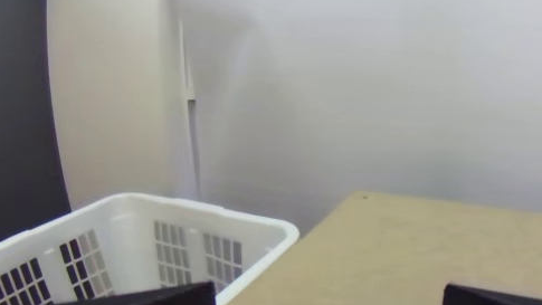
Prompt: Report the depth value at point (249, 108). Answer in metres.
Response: 0.740 metres.

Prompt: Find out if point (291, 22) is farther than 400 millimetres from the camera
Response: Yes.

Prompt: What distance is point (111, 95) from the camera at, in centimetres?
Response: 91.6 centimetres.

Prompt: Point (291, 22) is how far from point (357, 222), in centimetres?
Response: 37.3 centimetres.

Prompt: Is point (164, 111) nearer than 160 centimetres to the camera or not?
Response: Yes.

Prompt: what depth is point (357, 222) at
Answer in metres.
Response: 0.481 metres.

